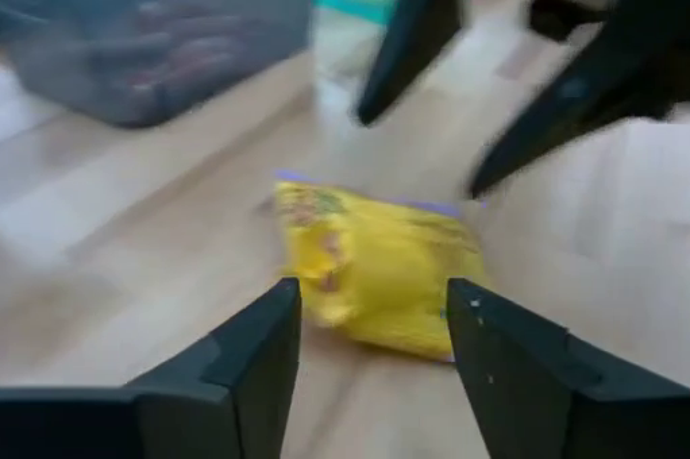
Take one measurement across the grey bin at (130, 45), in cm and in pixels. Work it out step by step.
True span ≈ 17.5 cm
Edge pixels: (4, 49), (300, 49)
Apparent span = 300 − 4 = 296 px
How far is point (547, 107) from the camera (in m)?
0.127
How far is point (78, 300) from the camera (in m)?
0.147
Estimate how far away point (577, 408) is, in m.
0.058
